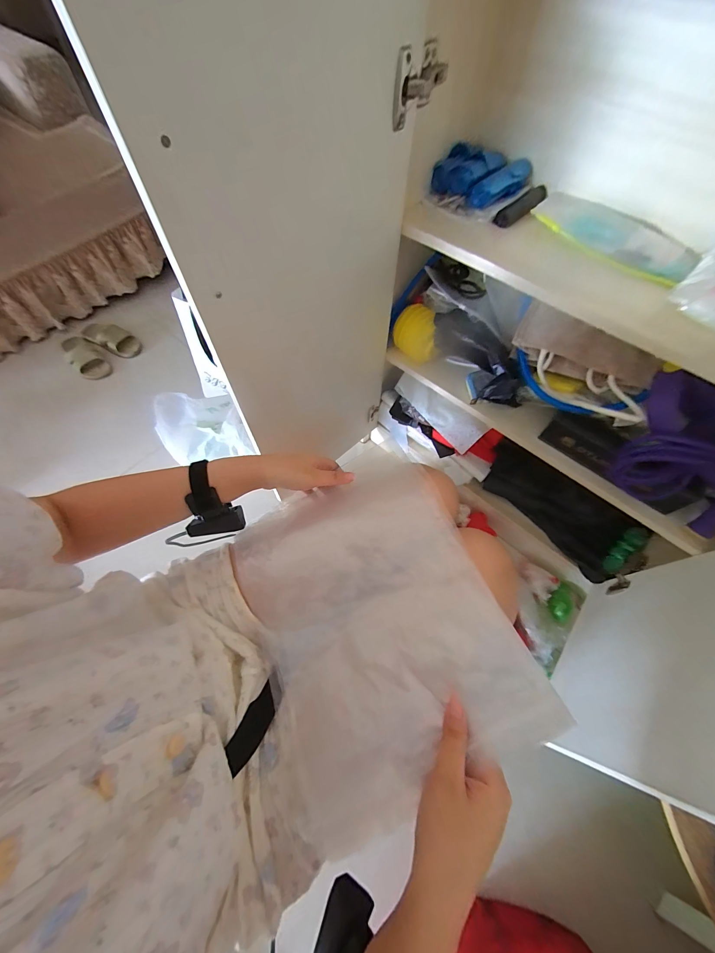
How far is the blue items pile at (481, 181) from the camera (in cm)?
51.9
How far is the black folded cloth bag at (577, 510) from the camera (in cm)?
76.7
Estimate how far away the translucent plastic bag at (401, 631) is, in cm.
36.6
